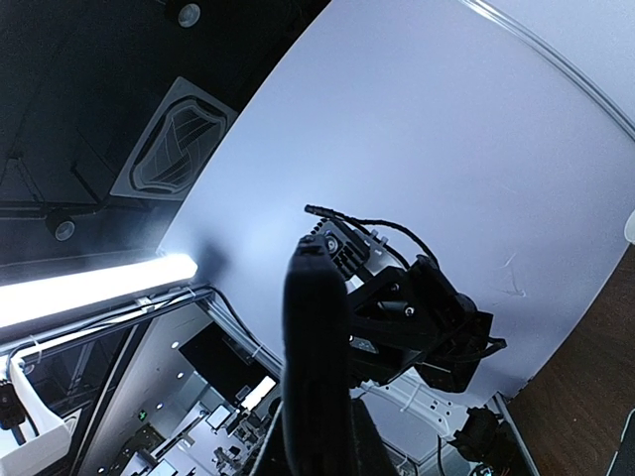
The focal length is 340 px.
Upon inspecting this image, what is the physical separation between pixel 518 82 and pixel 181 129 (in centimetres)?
222.0

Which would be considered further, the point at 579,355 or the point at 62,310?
the point at 579,355

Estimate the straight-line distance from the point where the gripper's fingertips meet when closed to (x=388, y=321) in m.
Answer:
0.127

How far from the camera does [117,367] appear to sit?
369.1 cm

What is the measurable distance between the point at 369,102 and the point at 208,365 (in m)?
0.789

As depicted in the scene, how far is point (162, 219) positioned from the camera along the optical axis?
9.300 feet

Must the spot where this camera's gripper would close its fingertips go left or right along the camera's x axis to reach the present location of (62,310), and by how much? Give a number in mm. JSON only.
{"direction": "left", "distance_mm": 383}

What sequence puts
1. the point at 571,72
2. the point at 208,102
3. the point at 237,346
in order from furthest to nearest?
1. the point at 208,102
2. the point at 237,346
3. the point at 571,72

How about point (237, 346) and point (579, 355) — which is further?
point (237, 346)

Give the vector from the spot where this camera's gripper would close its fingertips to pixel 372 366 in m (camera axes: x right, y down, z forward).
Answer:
(0.034, 0.040, 0.137)

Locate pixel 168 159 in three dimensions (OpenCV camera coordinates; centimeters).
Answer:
(-116.2, -57.4, 231.5)

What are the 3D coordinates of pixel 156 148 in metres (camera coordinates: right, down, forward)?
(-1.183, -0.620, 2.147)

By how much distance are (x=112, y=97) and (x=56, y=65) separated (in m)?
0.447

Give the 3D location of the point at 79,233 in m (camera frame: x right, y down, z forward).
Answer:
(-1.803, -0.013, 2.058)

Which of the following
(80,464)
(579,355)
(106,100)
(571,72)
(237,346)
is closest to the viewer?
(579,355)

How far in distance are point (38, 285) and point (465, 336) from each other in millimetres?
557

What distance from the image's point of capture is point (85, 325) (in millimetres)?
431

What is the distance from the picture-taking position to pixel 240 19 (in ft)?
6.490

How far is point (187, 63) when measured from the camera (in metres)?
1.890

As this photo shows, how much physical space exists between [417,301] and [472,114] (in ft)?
2.002

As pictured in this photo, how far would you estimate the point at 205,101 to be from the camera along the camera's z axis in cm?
226.0

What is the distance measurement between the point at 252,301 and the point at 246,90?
2262 mm

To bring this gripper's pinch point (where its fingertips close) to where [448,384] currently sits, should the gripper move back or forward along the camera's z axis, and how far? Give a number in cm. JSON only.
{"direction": "forward", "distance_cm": 23.6}

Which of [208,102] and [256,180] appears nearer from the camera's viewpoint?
[256,180]

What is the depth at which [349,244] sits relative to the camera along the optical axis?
0.287 metres

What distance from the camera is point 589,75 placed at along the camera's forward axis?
562 millimetres

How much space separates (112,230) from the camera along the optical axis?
235.5 centimetres
